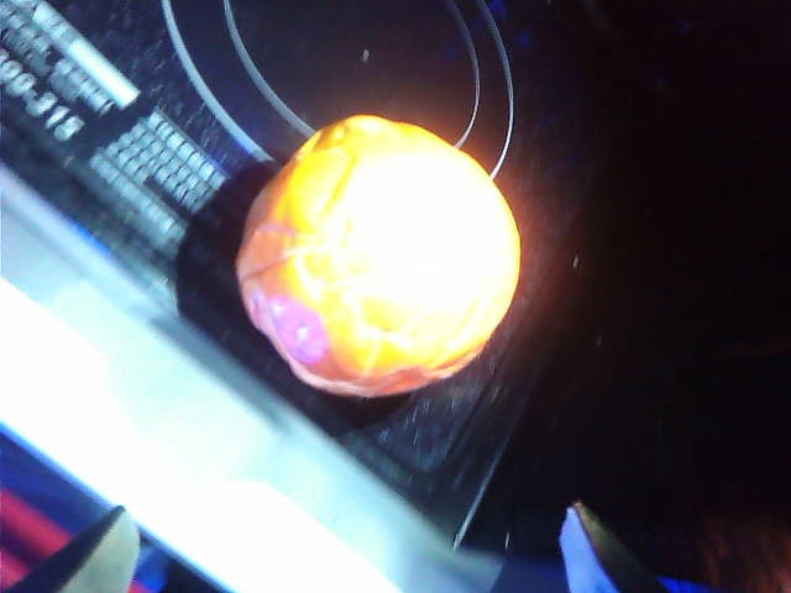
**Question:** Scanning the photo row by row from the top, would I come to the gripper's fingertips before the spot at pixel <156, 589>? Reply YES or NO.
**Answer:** YES.

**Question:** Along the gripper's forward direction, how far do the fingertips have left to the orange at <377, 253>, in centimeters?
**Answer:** 5.2 cm along the approach axis.

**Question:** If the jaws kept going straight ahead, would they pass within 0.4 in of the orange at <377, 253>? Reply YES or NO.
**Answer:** NO.

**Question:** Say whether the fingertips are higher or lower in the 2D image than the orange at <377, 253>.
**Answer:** The fingertips are lower in the 2D image.

